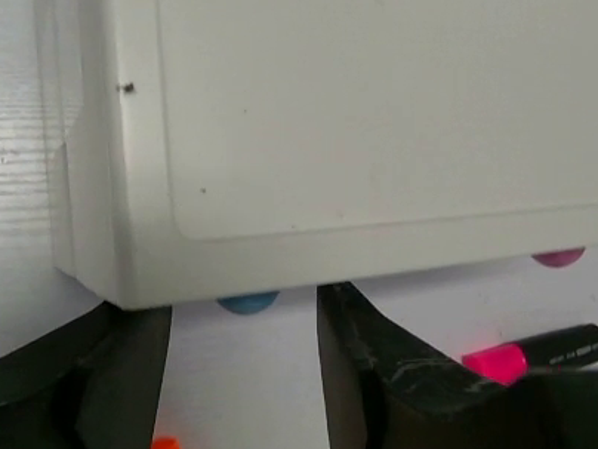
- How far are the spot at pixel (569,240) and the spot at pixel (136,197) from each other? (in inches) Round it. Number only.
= 4
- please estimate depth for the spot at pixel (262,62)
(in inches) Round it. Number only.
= 4
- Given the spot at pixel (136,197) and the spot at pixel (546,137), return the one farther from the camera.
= spot at pixel (546,137)
